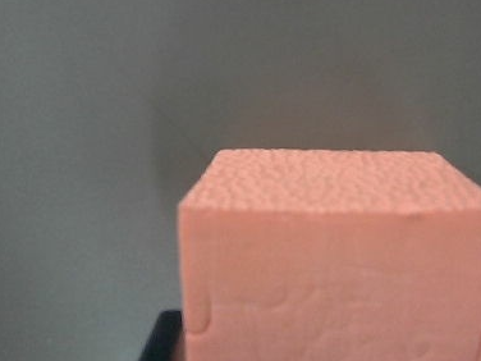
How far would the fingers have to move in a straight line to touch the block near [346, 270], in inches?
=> Something like 2.4 inches.
